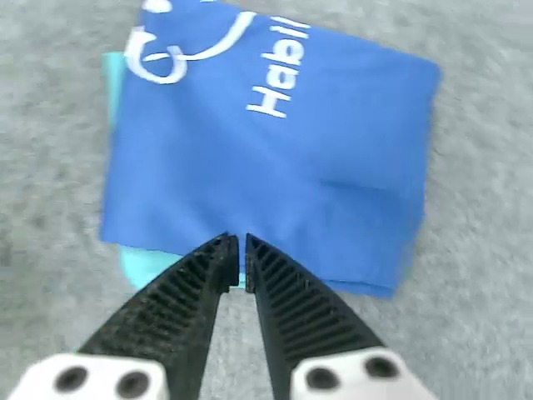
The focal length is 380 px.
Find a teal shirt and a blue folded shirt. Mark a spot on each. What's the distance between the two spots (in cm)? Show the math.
Teal shirt: at (141, 265), depth ≈ 21.5 cm
Blue folded shirt: at (276, 167), depth ≈ 22.8 cm
Offset in the image plane ≈ 9.5 cm
Depth offset = 22.8 − 21.5 = 1.3 cm
Straight-line distance = √(offset in the image plane² + depth offset²) = √(9.5² + 1.3²) = 9.6 cm
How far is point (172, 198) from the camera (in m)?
0.214
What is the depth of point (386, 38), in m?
0.261
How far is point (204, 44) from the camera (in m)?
0.223
